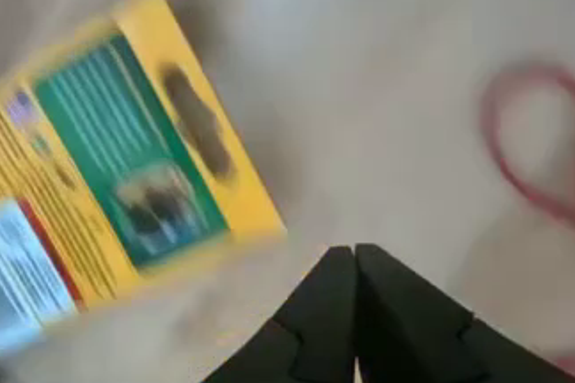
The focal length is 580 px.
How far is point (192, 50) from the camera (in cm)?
15.7
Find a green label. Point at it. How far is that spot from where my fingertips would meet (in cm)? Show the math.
Where the fingertips would meet: pixel (358, 270), depth ≈ 11.0 cm
Green label: pixel (98, 100), depth ≈ 15.4 cm
Ahead = object depth - fingertip depth = 15.4 - 11.0 = 4.4 cm
Right of the fingertips ≈ -6.6 cm
Down from the fingertips ≈ -3.8 cm
Total distance = √(ahead² + right² + down²) = √(4.4² + (-6.6)² + (-3.8)²) = 8.8 cm
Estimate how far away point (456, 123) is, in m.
0.149
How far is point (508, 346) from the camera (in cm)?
6.7
